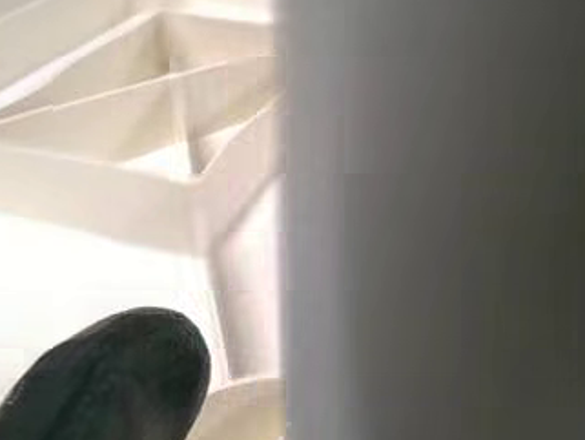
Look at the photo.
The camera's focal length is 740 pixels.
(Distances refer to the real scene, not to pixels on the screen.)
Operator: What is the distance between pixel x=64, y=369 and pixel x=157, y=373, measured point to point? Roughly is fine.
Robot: 13 mm
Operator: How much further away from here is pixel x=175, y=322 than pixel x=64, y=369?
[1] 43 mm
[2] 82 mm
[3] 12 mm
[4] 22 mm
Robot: 4
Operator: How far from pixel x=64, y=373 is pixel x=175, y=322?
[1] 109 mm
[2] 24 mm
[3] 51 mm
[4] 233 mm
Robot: 2
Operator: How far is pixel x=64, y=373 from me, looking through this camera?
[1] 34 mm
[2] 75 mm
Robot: 2
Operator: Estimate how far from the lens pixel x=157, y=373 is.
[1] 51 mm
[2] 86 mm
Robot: 2
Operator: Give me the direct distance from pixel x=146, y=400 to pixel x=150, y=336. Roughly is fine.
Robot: 10 mm
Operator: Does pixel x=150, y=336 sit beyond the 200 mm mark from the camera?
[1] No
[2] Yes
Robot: 1
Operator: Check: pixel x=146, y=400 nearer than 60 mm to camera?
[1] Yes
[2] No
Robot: 2
